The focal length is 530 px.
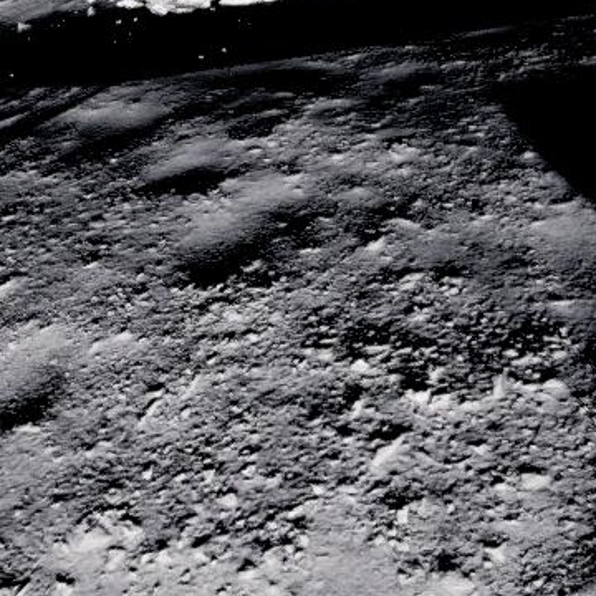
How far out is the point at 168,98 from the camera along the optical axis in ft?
16.6

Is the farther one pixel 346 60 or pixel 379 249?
pixel 346 60

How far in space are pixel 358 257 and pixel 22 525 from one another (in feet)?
7.08

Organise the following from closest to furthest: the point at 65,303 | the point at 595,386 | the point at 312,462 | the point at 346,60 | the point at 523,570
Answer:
the point at 523,570
the point at 312,462
the point at 595,386
the point at 65,303
the point at 346,60

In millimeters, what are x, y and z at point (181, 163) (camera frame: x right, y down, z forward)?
(-935, -1060, 4112)

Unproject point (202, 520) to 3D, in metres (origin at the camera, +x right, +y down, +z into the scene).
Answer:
(-0.39, 0.91, 2.11)

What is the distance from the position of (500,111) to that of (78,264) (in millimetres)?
3311

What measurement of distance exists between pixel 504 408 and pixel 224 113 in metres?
3.48

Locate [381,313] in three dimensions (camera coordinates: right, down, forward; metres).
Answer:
(0.41, 0.08, 2.77)

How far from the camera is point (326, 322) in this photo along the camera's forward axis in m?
2.76

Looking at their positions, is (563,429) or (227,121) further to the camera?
(227,121)

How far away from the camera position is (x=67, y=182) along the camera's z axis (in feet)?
13.5

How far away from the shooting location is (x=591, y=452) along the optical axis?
2189 millimetres

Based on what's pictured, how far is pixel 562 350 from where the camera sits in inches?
99.4

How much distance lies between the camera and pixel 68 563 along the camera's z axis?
2022 mm

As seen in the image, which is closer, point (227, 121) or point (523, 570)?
point (523, 570)

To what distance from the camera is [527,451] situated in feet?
7.26

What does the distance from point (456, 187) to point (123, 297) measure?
85.3 inches

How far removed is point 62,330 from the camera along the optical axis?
2.90m

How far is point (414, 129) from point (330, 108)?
2.70 feet

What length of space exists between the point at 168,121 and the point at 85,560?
3761 millimetres

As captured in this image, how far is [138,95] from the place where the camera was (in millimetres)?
5219

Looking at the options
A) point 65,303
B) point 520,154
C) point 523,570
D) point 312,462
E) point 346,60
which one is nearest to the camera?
point 523,570
